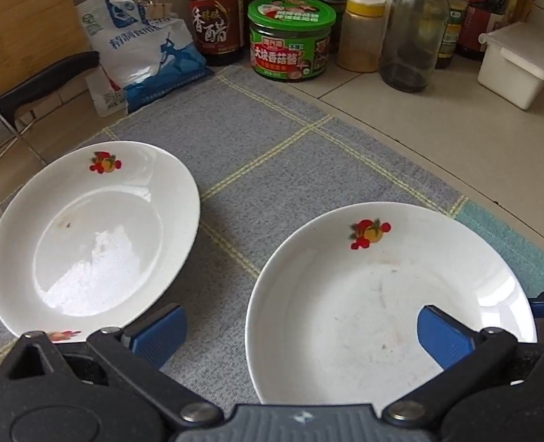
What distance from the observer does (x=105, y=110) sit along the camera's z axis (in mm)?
376

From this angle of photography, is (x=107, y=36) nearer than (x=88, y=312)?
No

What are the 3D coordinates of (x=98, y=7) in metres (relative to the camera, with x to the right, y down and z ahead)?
(-0.206, -0.243, 0.318)

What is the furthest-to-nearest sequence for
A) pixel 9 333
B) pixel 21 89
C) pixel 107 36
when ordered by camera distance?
pixel 107 36 → pixel 21 89 → pixel 9 333

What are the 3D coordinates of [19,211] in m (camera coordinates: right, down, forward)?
(-0.219, -0.009, 0.249)

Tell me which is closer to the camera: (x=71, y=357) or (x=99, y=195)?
(x=71, y=357)

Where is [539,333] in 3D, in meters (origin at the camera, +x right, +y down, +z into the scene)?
(0.201, 0.086, 0.203)

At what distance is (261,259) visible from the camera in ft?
0.821

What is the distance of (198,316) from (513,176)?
0.330 meters

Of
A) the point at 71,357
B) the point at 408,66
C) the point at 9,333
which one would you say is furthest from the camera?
the point at 408,66

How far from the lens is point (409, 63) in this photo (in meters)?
0.364

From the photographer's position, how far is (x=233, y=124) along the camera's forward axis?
1.137 ft

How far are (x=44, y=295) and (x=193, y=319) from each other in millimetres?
122

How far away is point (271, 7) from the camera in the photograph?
0.365 metres

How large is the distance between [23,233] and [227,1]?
13.03 inches

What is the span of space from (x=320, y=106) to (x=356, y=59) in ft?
0.337

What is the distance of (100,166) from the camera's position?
0.288 meters

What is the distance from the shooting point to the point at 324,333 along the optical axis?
0.697 feet

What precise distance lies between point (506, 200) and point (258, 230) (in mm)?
235

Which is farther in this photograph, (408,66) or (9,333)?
(408,66)

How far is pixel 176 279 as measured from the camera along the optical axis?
0.242 metres

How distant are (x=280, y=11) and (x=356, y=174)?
0.723 ft

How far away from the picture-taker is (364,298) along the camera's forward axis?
22.5 centimetres
